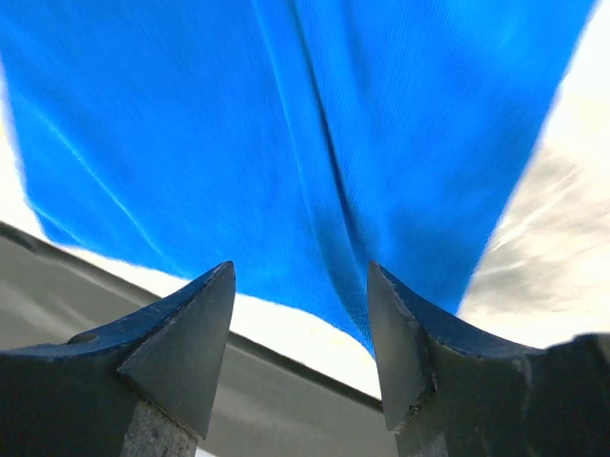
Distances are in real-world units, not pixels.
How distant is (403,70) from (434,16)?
0.83 inches

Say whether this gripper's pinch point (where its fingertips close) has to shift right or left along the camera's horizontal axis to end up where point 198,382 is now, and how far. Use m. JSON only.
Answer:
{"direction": "left", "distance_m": 0.026}

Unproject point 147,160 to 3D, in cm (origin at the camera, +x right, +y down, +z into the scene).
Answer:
(-8.8, -3.5, 19.8)

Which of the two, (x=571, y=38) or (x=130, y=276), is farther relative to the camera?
(x=130, y=276)

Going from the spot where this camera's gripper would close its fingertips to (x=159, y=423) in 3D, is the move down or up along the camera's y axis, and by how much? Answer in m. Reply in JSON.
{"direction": "down", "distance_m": 0.023}

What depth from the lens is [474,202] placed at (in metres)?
0.17

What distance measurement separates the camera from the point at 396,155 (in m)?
0.16

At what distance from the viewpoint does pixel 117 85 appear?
0.601ft

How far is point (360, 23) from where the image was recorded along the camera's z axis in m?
0.14

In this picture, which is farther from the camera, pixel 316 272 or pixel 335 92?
pixel 316 272

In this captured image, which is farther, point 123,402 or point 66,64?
point 66,64

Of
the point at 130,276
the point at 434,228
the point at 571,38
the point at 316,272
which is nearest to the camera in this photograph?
the point at 571,38

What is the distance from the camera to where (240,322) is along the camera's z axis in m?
0.23

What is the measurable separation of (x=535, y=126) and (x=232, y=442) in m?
0.28

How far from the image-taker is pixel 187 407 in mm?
94

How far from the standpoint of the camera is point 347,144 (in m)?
0.17

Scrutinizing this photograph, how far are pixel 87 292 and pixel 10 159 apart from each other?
95mm

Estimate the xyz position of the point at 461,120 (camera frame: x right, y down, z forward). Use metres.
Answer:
(0.060, -0.043, 0.151)

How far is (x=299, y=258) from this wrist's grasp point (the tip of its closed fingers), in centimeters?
5.1

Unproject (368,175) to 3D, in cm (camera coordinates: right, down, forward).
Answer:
(2.5, -2.3, 17.1)

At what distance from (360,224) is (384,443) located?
0.15m

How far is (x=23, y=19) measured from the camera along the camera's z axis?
181 mm

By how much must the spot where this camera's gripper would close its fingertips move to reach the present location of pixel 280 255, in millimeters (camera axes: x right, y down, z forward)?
(-12, -3, 53)

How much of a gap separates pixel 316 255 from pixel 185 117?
9.5 centimetres

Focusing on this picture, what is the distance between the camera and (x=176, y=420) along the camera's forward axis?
8.7cm

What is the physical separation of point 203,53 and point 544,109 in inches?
5.65

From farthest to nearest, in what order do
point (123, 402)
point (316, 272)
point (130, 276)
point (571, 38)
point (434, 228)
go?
1. point (130, 276)
2. point (316, 272)
3. point (434, 228)
4. point (571, 38)
5. point (123, 402)
